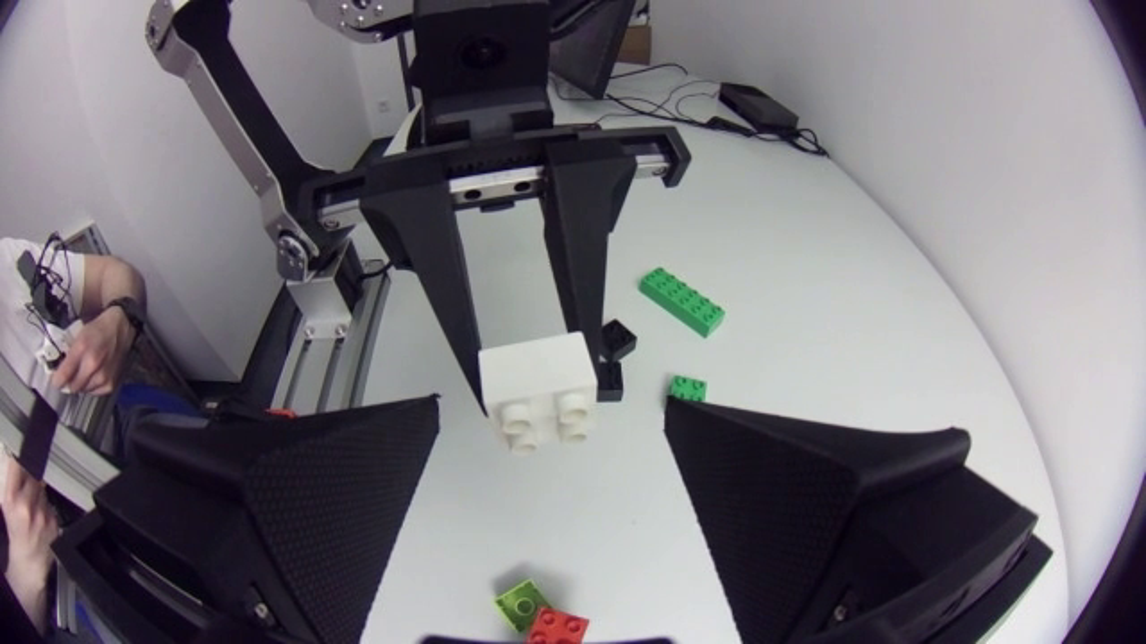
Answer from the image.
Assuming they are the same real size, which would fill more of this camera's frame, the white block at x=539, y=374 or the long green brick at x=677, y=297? The white block
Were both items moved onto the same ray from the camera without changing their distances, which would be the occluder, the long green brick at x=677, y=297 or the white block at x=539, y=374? The white block
